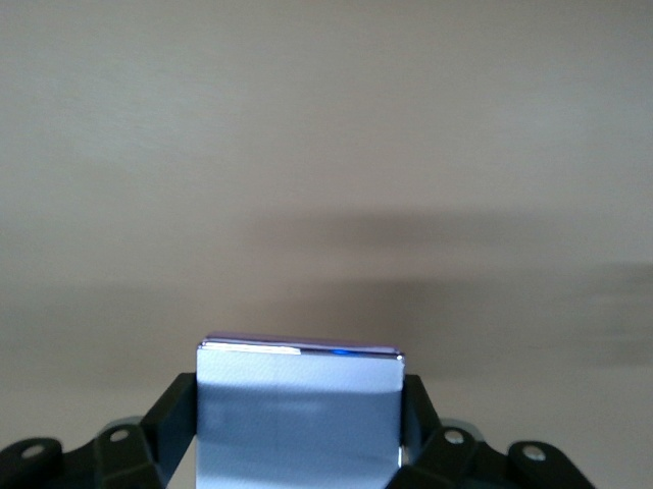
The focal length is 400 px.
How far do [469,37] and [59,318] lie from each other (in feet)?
1.329

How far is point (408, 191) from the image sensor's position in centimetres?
32.9

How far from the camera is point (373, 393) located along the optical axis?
13.9 centimetres

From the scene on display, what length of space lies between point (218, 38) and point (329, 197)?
5.75 inches

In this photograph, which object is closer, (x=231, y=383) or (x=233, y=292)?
(x=231, y=383)

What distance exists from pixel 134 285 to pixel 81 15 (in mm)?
206

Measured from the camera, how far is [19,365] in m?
0.332

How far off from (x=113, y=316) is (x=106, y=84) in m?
0.186

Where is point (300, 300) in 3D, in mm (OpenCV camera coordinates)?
(-25, 46, 340)

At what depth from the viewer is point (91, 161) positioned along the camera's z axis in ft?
1.001

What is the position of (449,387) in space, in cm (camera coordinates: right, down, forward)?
(11.3, 13.3, 36.8)

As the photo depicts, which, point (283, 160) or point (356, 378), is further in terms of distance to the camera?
point (283, 160)

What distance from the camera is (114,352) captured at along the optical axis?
337mm

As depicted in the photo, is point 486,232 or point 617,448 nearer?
point 486,232

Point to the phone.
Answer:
(299, 393)

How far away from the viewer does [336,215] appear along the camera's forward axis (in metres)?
0.328

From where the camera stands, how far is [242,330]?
13.45 inches

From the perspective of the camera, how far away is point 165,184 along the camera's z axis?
313 millimetres
